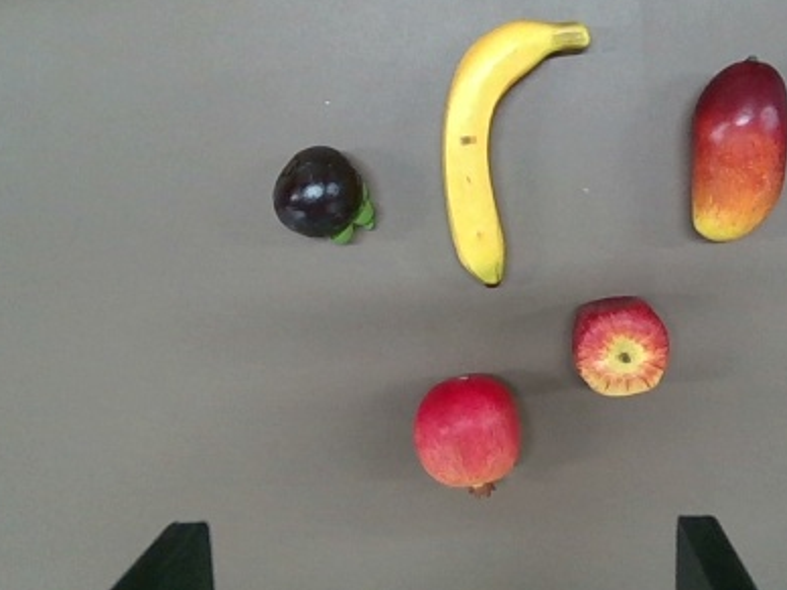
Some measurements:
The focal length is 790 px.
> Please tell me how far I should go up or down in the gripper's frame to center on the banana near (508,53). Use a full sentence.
The gripper's vertical error to the banana near (508,53), expressed in its own frame, is 15 centimeters up.
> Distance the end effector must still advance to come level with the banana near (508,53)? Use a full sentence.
The approach depth from the fingertips to the banana near (508,53) is about 37 centimeters.
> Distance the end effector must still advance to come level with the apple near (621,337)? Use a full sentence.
The approach depth from the fingertips to the apple near (621,337) is about 36 centimeters.
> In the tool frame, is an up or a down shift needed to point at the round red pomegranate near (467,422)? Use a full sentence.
For pointing at the round red pomegranate near (467,422), the required vertical shift in the end effector's frame is down.
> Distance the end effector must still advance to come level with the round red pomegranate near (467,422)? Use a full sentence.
The approach depth from the fingertips to the round red pomegranate near (467,422) is about 37 centimeters.
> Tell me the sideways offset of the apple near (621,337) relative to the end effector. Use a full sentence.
To line the gripper up with the apple near (621,337), it needs to move 9 centimeters right.
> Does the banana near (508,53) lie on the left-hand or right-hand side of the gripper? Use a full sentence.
In this image, the banana near (508,53) sits on the gripper's right.
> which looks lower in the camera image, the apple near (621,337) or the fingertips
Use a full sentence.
In the camera image, the fingertips appear lower than the apple near (621,337).
